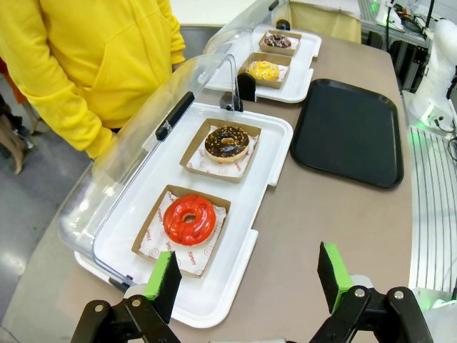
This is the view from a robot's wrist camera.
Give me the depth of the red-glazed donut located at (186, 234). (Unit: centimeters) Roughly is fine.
Roughly 41 cm.
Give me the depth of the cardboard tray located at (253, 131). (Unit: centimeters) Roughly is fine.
Roughly 56 cm.
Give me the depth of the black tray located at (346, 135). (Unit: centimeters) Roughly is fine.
Roughly 56 cm.
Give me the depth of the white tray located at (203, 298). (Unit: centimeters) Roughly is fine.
Roughly 38 cm.
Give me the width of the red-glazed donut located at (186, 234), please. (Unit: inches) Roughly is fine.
Roughly 4 in.
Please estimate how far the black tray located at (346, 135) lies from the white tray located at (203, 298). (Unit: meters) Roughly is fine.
Roughly 0.47 m.
